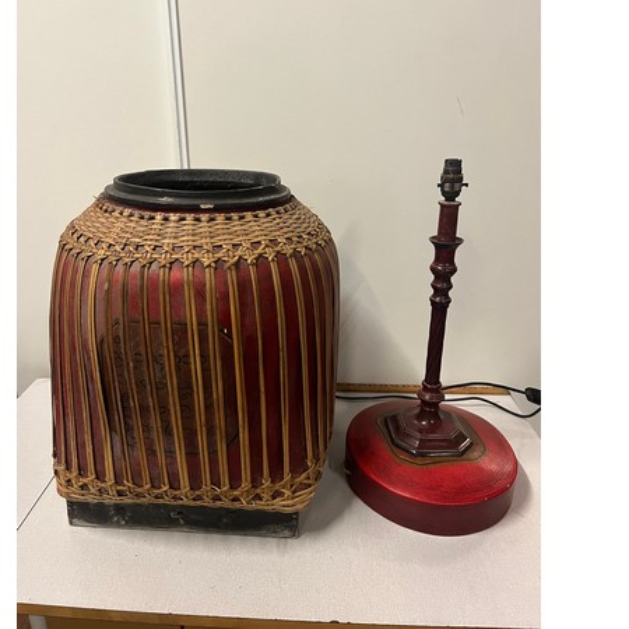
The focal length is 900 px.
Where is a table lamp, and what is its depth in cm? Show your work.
Pixel: (432, 435)
Edges: (429, 533), (449, 158)
Apparent size = sqrt((449 - 429)^2 + (533 - 158)^2) = 376 px
Real size: about 48.0 cm
Depth = focal length * real size / apparent size = 900 * 48.0 / 376 = 114.9 cm
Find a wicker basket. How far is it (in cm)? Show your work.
Pixel: (193, 343)
Edges: (185, 502), (204, 169)
Apparent size = sqrt((204 - 185)^2 + (502 - 169)^2) = 334 px
Real size: about 38.0 cm
Depth = focal length * real size / apparent size = 900 * 38.0 / 334 = 102.4 cm
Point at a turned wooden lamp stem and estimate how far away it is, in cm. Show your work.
Pixel: (428, 413)
Edges: (428, 454), (453, 158)
Apparent size = sqrt((453 - 428)^2 + (454 - 158)^2) = 297 px
Real size: about 38.8 cm
Depth = focal length * real size / apparent size = 900 * 38.8 / 297 = 117.6 cm
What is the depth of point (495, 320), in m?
1.379
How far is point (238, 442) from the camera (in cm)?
102.7
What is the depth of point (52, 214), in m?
1.385
